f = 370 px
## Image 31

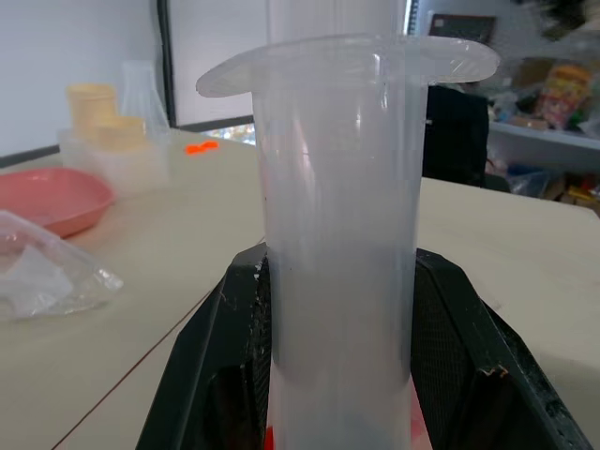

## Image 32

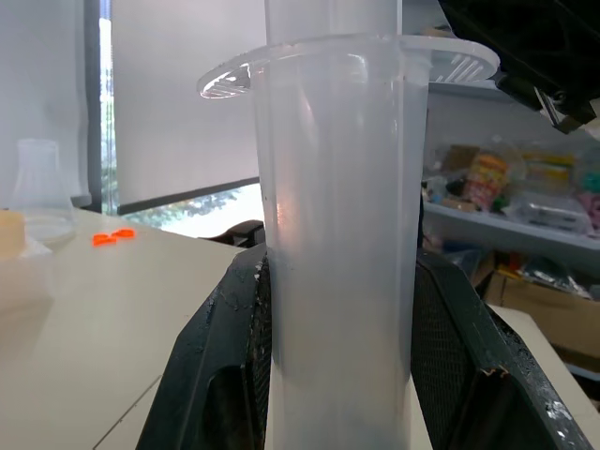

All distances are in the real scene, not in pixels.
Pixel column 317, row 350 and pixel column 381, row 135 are 48 mm apart.
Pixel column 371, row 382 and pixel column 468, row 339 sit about 29 mm from each other.
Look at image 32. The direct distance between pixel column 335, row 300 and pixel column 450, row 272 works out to 24 mm.
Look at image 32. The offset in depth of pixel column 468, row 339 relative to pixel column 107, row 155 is -849 mm.
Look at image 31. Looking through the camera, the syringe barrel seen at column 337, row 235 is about 75 mm away.
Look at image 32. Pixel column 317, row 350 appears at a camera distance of 81 mm.
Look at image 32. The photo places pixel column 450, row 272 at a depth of 75 mm.
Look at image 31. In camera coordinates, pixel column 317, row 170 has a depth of 74 mm.
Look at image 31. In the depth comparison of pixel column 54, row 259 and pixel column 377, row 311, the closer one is pixel column 377, row 311.
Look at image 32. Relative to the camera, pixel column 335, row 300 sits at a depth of 77 mm.
